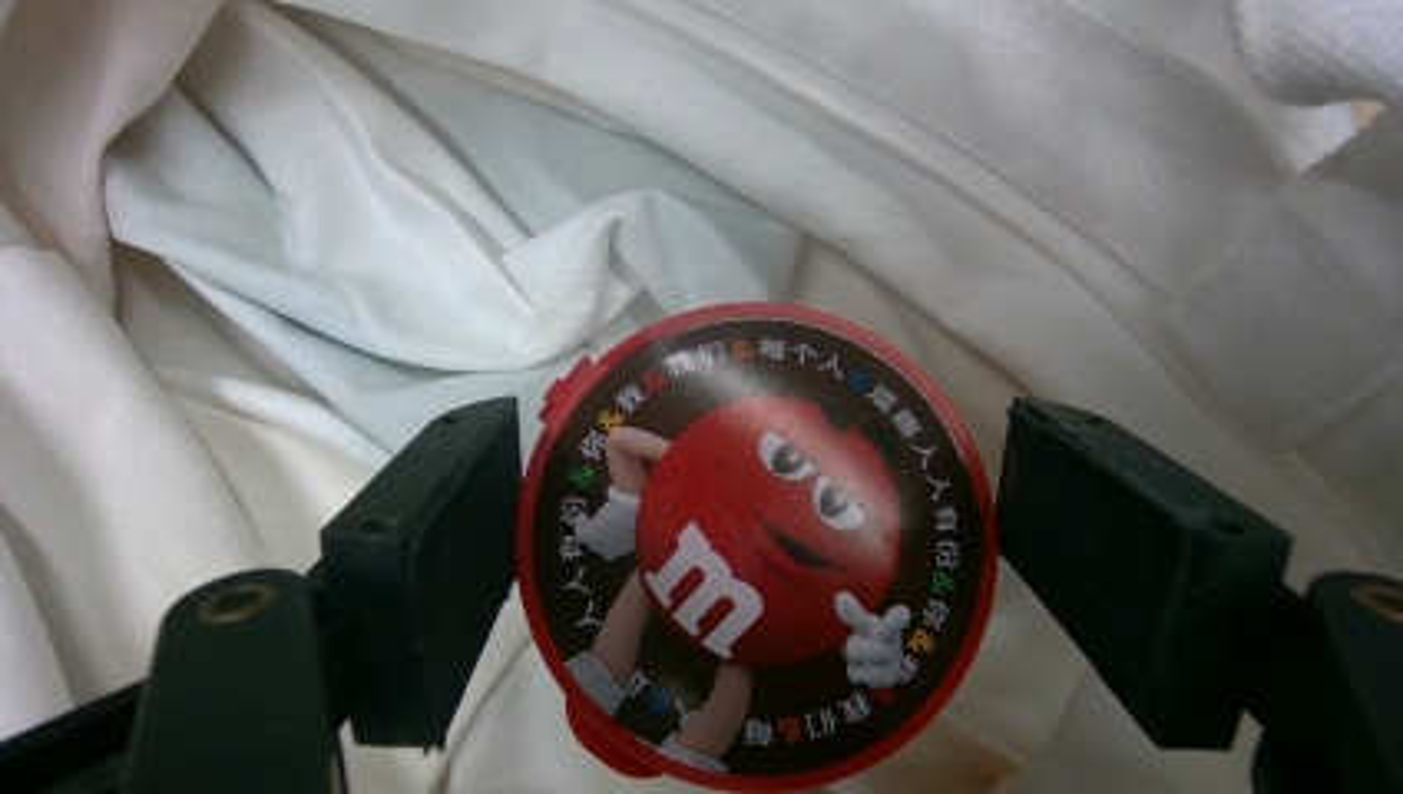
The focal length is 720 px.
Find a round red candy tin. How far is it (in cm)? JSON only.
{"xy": [756, 554], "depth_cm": 8.1}
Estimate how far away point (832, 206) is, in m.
0.140
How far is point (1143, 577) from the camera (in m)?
0.070
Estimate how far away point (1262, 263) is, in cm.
8.2
